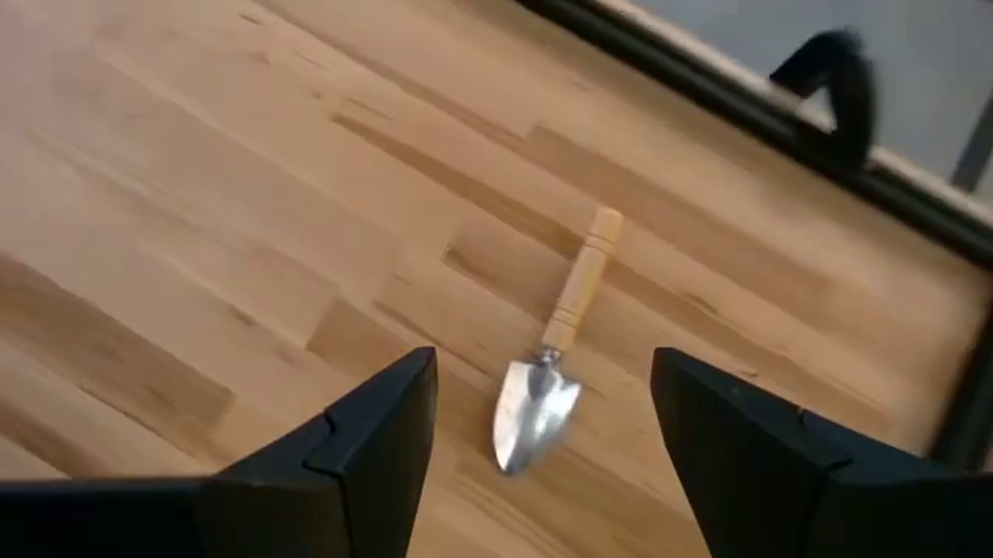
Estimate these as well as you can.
The distance separating the wooden handle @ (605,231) from the fingertips is 226 mm.
Counting only the direction the gripper points, the wooden-handled trowel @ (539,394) is ahead of the jaw tips by 164 mm.
In the end effector frame, the vertical misalignment between the approach axis and the wooden-handled trowel is 115 mm down.
